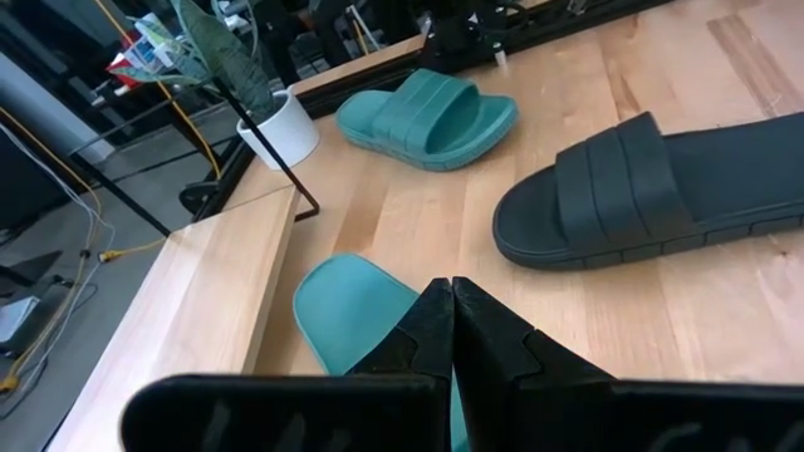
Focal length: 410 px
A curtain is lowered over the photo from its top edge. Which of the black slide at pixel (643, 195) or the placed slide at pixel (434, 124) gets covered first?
the placed slide

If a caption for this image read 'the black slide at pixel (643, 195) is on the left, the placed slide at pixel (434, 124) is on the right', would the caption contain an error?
yes

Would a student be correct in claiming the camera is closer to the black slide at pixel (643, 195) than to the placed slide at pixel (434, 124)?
yes

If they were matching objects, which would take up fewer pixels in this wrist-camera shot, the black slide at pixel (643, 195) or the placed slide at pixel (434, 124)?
the placed slide

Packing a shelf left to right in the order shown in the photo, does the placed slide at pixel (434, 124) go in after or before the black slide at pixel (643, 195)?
before

